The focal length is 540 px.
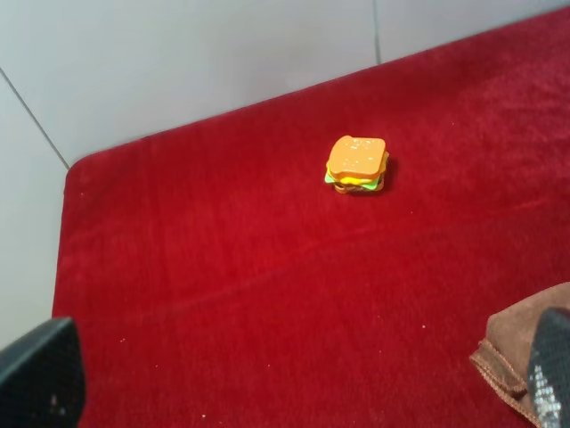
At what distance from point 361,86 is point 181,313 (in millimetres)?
328

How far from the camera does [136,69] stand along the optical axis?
0.549 m

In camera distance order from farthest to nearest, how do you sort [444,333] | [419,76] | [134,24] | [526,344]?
[419,76] > [134,24] > [444,333] > [526,344]

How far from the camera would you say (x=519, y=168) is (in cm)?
49.3

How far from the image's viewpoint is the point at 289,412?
0.395 metres

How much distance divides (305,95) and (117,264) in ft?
0.924

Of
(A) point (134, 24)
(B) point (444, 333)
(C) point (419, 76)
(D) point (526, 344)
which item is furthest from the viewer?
(C) point (419, 76)

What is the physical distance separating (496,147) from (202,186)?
0.292 m

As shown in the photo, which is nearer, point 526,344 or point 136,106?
point 526,344

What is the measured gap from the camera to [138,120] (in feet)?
1.938

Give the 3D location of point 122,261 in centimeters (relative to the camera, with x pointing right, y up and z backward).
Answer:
(-15.3, -4.8, -51.5)

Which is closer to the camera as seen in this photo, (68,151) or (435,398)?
(435,398)

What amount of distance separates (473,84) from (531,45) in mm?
88

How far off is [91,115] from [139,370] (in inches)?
10.91

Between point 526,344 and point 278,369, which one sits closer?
point 526,344

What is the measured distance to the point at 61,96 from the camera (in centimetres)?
54.7

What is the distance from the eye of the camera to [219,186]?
0.556m

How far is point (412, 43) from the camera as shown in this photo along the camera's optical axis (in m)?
0.619

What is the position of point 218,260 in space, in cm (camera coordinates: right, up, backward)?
(-6.0, -4.5, -49.6)

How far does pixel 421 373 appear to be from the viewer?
0.395m

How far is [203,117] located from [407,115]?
0.225 metres

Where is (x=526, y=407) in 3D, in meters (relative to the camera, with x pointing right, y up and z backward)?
(0.153, -0.124, -0.345)

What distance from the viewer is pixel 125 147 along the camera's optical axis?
62.3cm
